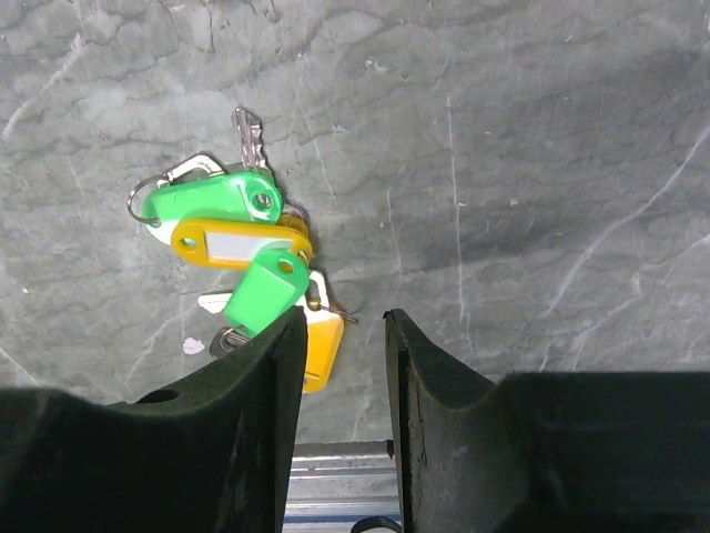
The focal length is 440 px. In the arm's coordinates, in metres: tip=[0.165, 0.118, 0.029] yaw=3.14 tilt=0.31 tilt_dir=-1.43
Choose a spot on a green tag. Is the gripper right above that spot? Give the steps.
Green tag: at (274, 282)
Where the gripper would land: (357, 274)
Gap right in the picture ≈ -0.030 m
Gap up in the picture ≈ 0.003 m
Picture right, in the arm's axes = (cos(yaw), sin(yaw)) = (cos(3.14), sin(3.14)) = (-1.000, 0.002)
Picture up, in the arm's axes = (-sin(yaw), cos(yaw)) = (-0.002, -1.000)
Move = gap right × picture right + gap up × picture up = -0.030 × (-1.000, 0.002) + 0.003 × (-0.002, -1.000) = (0.030, -0.003) m
Target = tip + move = (0.165, 0.118) + (0.030, -0.003) = (0.195, 0.115) m
Distance to move = √(0.030² + (-0.003)²) = 0.030 m
Lined up (within 0.02 m)? 0.030 ≥ 0.02, so no
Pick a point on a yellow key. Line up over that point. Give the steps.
Yellow key: at (203, 241)
Where the gripper would land: (357, 274)
Gap right in the picture ≈ -0.053 m
Gap up in the picture ≈ 0.020 m
Picture right, in the arm's axes = (cos(yaw), sin(yaw)) = (cos(3.14), sin(3.14)) = (-1.000, 0.002)
Picture up, in the arm's axes = (-sin(yaw), cos(yaw)) = (-0.002, -1.000)
Move = gap right × picture right + gap up × picture up = -0.053 × (-1.000, 0.002) + 0.020 × (-0.002, -1.000) = (0.053, -0.020) m
Target = tip + move = (0.165, 0.118) + (0.053, -0.020) = (0.218, 0.098) m
Distance to move = √(0.053² + (-0.020)²) = 0.057 m
Lined up to begin with (within 0.02 m)? 0.057 ≥ 0.02, so no
